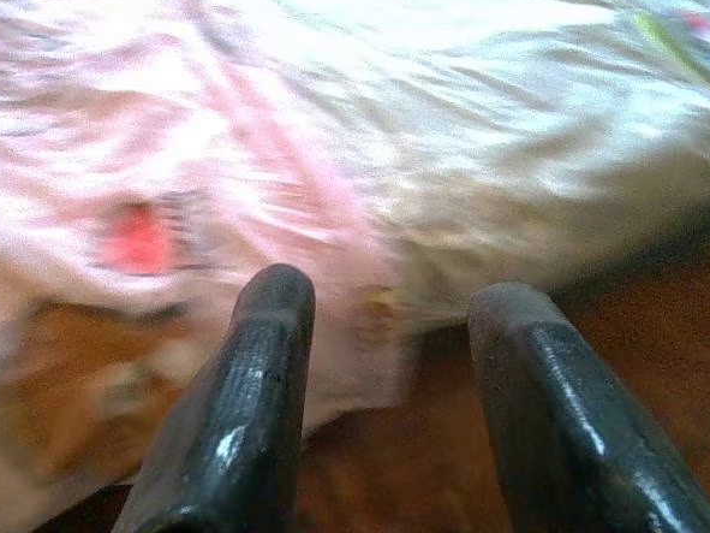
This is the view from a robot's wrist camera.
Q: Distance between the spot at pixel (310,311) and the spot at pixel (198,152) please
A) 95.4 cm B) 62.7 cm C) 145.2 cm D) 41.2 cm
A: D) 41.2 cm
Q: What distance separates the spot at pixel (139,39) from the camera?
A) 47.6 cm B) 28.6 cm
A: A) 47.6 cm
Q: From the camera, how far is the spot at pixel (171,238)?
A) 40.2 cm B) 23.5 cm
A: A) 40.2 cm
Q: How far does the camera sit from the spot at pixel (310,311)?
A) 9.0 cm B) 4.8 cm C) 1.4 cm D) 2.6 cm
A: A) 9.0 cm
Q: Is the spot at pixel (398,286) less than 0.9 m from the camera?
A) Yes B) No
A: A) Yes
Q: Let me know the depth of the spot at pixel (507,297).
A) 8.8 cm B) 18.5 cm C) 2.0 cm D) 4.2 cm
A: A) 8.8 cm
